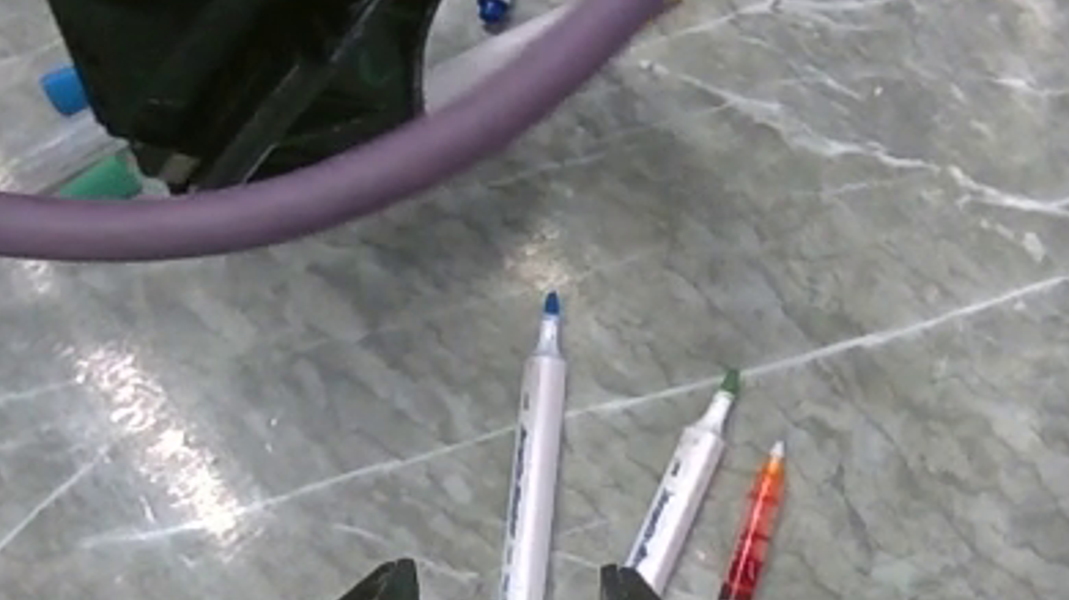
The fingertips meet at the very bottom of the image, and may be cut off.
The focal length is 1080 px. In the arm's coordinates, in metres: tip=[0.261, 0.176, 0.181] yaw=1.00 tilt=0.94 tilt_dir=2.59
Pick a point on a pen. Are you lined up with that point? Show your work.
Pen: at (768, 491)
Going straight down, the gripper lands at: (544, 557)
Offset right in the picture ≈ 0.065 m
Offset up in the picture ≈ 0.019 m
Picture right, in the arm's axes = (cos(yaw), sin(yaw)) = (cos(1.00), sin(1.00)) = (0.540, 0.841)
Picture up, in the arm's axes = (-sin(yaw), cos(yaw)) = (-0.841, 0.540)
Move = offset right × picture right + offset up × picture up = 0.065 × (0.540, 0.841) + 0.019 × (-0.841, 0.540) = (0.019, 0.065) m
New position = tip + move = (0.261, 0.176) + (0.019, 0.065) = (0.280, 0.241) m
Distance to move = √(0.019² + 0.065²) = 0.068 m
Lined up (within 0.02 m)? 0.068 ≥ 0.02, so no
